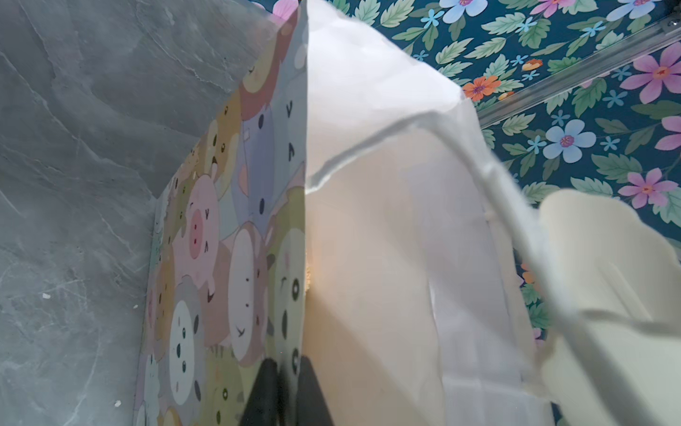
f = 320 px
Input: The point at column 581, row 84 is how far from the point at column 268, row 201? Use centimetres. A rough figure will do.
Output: about 88 centimetres
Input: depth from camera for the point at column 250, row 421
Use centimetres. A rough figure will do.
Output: about 7 centimetres
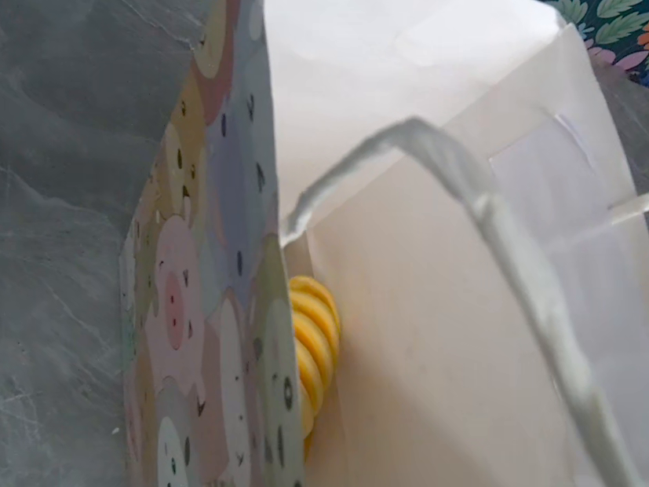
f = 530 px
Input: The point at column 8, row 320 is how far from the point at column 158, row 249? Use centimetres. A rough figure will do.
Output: about 15 centimetres
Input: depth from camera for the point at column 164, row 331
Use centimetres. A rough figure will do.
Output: about 21 centimetres
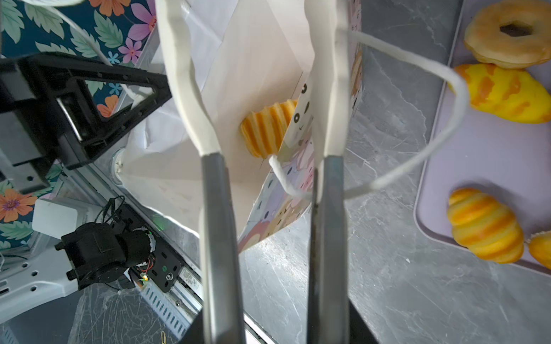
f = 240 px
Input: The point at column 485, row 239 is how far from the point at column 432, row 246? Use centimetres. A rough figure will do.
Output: about 7 centimetres
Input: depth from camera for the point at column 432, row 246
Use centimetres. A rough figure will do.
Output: about 35 centimetres
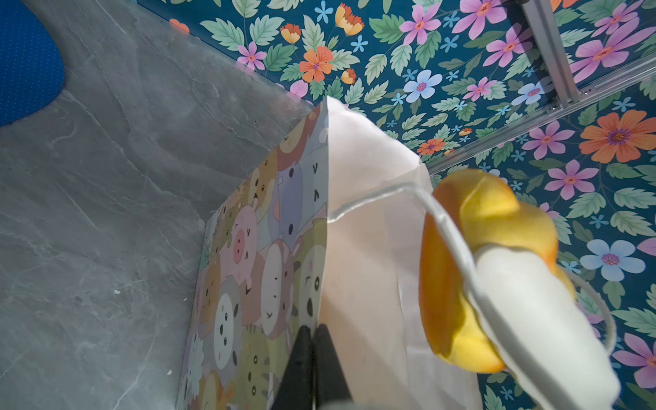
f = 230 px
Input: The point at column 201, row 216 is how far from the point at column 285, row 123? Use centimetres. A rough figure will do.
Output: about 26 centimetres
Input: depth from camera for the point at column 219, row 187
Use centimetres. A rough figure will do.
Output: about 36 centimetres
